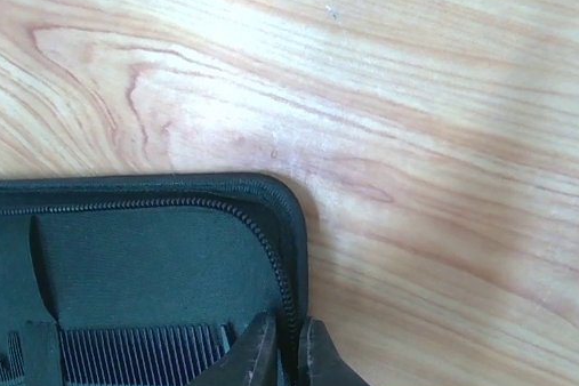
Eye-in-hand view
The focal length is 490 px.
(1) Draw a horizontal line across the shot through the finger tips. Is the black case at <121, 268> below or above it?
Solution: Above.
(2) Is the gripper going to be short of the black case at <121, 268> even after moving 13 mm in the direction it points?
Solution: Yes.
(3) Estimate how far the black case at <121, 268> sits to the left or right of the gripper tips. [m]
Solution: left 0.059
